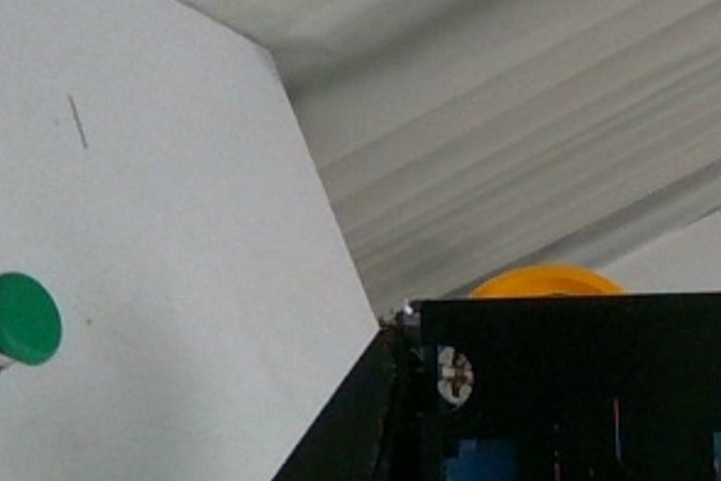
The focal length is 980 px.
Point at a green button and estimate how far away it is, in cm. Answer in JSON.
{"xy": [20, 318], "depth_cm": 37.3}
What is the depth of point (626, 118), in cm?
140.6
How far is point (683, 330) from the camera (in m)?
0.087
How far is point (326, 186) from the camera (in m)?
1.166
